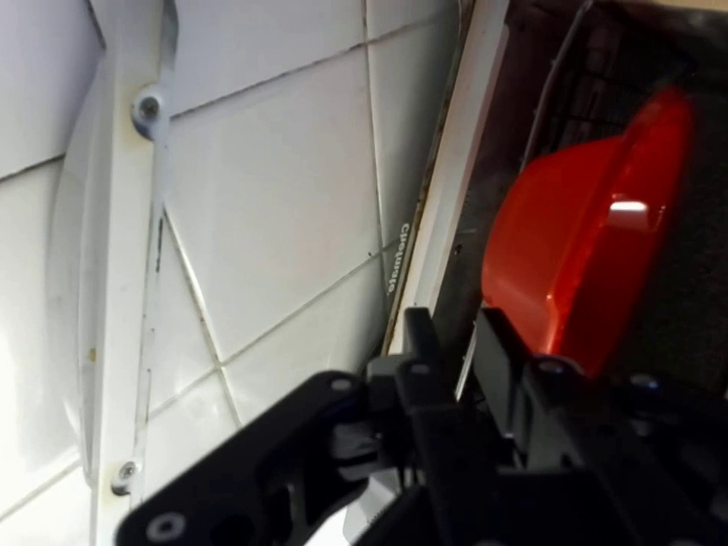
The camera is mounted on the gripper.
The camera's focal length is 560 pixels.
**Question:** From the camera, how far is the lowered door at (123, 250)?
**Answer:** 15.2 centimeters

**Question:** The pale sill at (451, 174) closer than 10 centimeters to the lens? True or false?
**Answer:** false

**Question:** The spot at pixel (43, 117) — depth?
**Answer:** 15.9 centimeters

**Question:** Between the spot at pixel (557, 468) and the spot at pixel (496, 353), which is nearer the lens?
**Answer:** the spot at pixel (557, 468)

**Question:** quick q: the spot at pixel (521, 387) under 20 centimeters from the cam? True or false?
**Answer:** true

